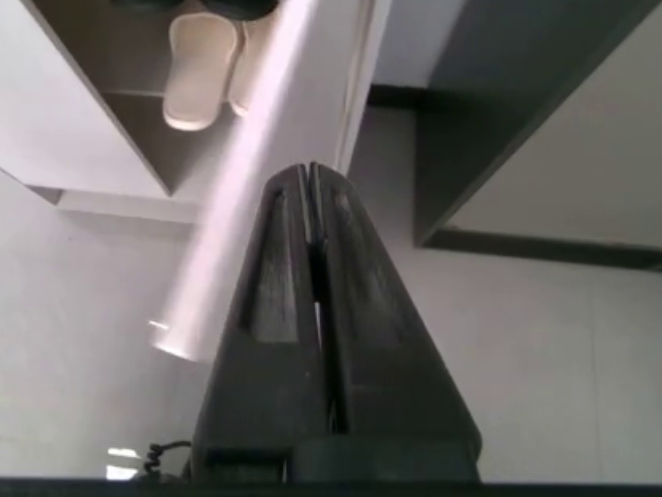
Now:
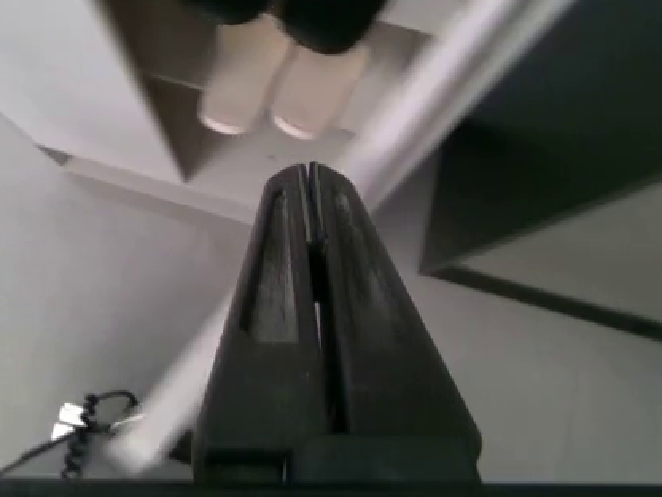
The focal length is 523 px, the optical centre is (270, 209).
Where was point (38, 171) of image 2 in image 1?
[35, 215]
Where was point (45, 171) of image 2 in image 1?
[41, 213]
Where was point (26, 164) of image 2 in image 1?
[23, 211]
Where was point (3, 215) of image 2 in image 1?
[8, 262]
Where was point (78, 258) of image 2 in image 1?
[84, 290]
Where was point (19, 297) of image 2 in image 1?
[33, 337]
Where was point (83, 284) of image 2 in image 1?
[92, 314]
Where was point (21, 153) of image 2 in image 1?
[17, 201]
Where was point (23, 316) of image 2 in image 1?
[39, 355]
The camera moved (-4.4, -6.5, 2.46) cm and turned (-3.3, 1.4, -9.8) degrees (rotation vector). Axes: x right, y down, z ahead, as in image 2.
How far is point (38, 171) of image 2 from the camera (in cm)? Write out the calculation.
Same point in image 1: (35, 215)
Lens distortion: small
Without the rotation = (35, 215) rotated by (3.3, -1.4, 9.8) degrees = (24, 143)
Disparity in y = 143 − 171 = -28 px
Pixels from centre = 143 − 209 = -66 px
Depth = (focal length × move down − pixels from centre × move ahead) ÷ disparity = (523 × (-6.5) − (-66) × 2.46) ÷ (-28) = (-3399.5 − (-162.36)) ÷ (-28) = -3237.14 ÷ (-28) = 115.6 cm
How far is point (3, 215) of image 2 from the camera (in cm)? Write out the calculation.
Same point in image 1: (8, 262)
Lens distortion: small
Without the rotation = (8, 262) rotated by (3.3, -1.4, 9.8) degrees = (-10, 185)
Disparity in y = 185 − 215 = -30 px
Pixels from centre = 185 − 209 = -24 px
Depth = (focal length × move down − pixels from centre × move ahead) ÷ disparity = (523 × (-6.5) − (-24) × 2.46) ÷ (-30) = (-3399.5 − (-59.04)) ÷ (-30) = -3340.46 ÷ (-30) = 111.3 cm
